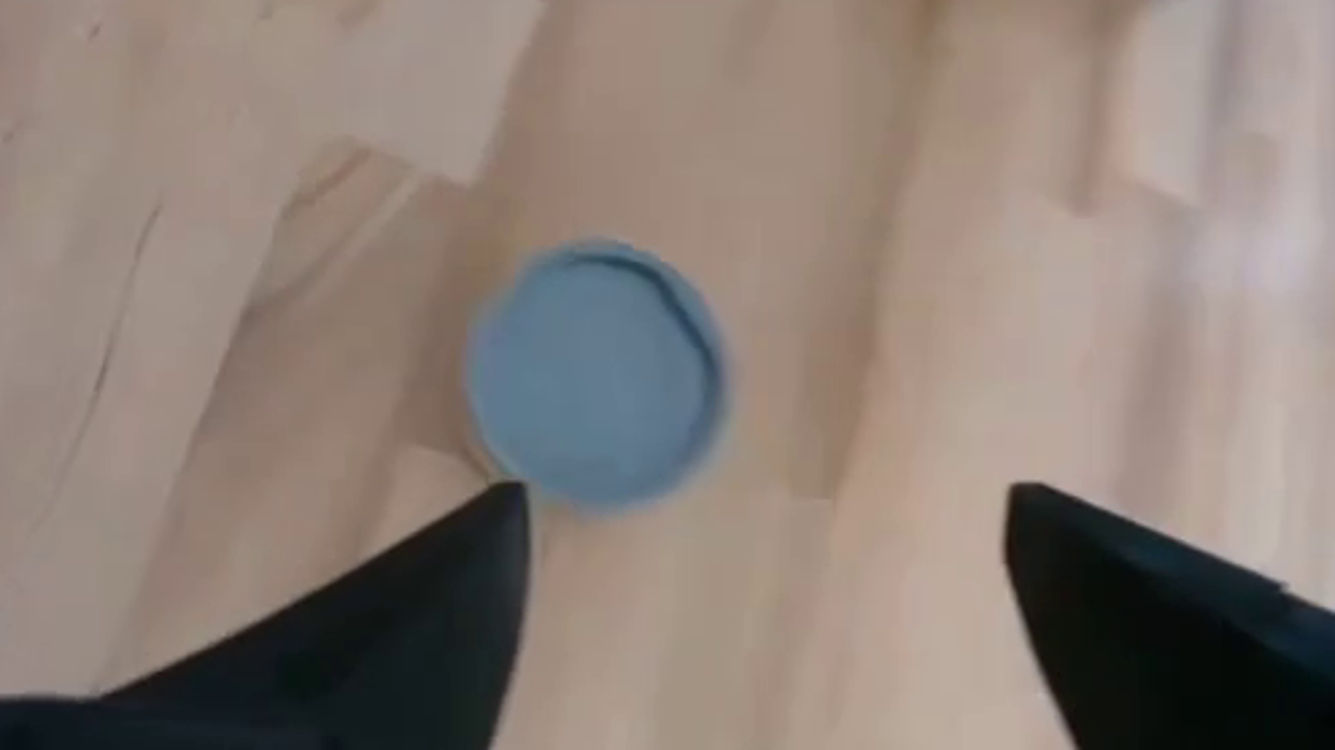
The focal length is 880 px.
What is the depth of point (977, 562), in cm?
30.2
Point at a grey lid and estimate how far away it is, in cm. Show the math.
Location: (591, 362)
Edge pixels: (511, 291), (690, 471)
Size in pixels = sqrt((690 - 511)**2 + (471 - 291)**2) = 254 px
Physical size ~ 6.2 cm
Distance from the camera = focal length * physical size / size in pixels = 880 * 6.2 / 254 = 21.5 cm
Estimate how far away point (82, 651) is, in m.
0.21
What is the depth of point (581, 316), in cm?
21.3
